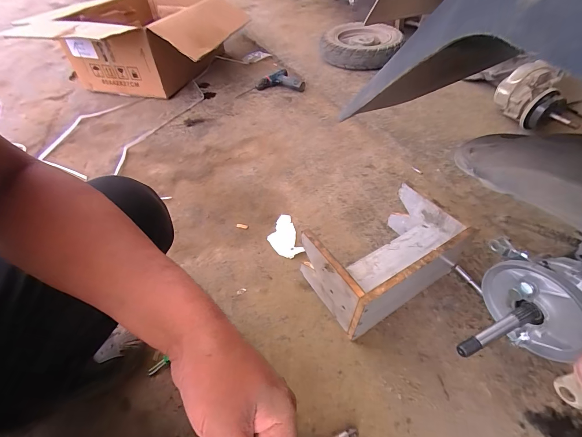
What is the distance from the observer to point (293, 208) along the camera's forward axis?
0.84 metres

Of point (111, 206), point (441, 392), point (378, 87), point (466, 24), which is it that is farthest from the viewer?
point (441, 392)

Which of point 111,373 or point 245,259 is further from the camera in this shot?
point 245,259

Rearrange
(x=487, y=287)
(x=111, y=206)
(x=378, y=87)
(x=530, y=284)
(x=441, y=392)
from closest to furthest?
(x=111, y=206), (x=378, y=87), (x=530, y=284), (x=487, y=287), (x=441, y=392)

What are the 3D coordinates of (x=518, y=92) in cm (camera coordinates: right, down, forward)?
(78.9, -43.9, 99.5)

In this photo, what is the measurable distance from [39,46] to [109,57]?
38.10 inches

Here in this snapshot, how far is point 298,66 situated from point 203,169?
0.85 metres

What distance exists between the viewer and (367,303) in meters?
0.46

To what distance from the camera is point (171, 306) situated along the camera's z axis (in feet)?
0.74

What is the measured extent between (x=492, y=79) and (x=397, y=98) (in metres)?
1.01

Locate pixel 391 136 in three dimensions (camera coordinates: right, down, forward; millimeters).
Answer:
(369, -301, 1047)

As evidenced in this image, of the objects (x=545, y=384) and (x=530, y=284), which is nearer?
(x=530, y=284)

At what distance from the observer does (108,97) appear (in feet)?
4.41

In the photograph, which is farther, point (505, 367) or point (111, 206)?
point (505, 367)

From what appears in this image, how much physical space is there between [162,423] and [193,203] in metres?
0.53

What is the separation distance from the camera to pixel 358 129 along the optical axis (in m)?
1.11

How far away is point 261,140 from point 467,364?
2.939ft

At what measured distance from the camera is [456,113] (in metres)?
1.11

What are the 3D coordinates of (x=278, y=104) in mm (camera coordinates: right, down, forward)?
(-54, -505, 1270)

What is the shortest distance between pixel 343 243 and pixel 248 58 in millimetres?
1281

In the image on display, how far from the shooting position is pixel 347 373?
54.3cm

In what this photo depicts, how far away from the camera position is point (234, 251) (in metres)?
0.73

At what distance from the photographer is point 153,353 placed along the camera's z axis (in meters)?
0.56
